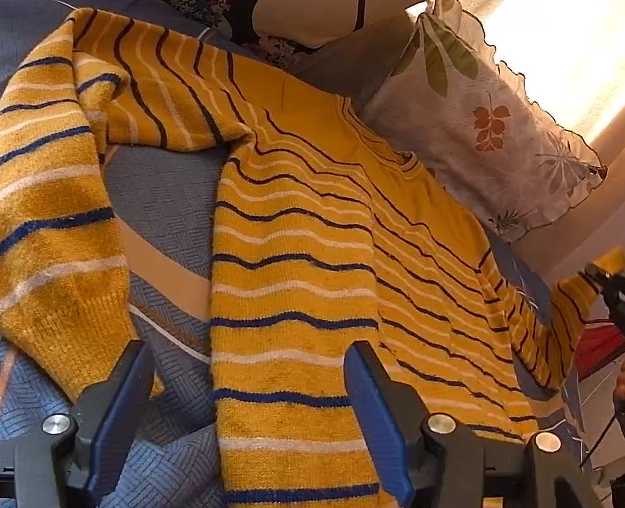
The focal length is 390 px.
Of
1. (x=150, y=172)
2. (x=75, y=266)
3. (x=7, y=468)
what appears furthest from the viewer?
(x=150, y=172)

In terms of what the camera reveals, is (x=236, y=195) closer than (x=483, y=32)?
Yes

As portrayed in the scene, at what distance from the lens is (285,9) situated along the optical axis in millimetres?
351

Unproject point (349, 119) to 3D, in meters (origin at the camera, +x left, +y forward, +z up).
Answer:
(-0.050, 0.457, 0.166)

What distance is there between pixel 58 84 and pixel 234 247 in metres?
0.136

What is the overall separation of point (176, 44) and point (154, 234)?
0.657ft

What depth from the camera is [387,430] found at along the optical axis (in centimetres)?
8.1

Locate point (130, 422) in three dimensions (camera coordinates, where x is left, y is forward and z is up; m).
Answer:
(0.044, 0.082, -0.043)

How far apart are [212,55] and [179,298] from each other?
25.7cm

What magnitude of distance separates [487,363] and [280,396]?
278mm

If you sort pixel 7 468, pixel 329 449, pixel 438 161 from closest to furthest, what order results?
pixel 7 468 → pixel 329 449 → pixel 438 161

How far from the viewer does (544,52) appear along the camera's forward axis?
473 mm

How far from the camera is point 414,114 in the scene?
0.505m

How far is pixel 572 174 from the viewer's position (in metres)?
0.575

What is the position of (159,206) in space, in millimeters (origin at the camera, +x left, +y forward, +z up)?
(85, 201, 27)

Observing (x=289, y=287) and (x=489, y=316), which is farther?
(x=489, y=316)

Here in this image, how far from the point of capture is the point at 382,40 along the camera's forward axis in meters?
0.464

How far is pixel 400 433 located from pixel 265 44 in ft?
1.448

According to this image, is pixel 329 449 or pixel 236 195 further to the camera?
pixel 236 195

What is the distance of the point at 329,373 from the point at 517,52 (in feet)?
1.857

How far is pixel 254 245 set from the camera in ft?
0.712

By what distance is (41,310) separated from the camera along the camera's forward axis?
0.109 m

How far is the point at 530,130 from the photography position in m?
0.507
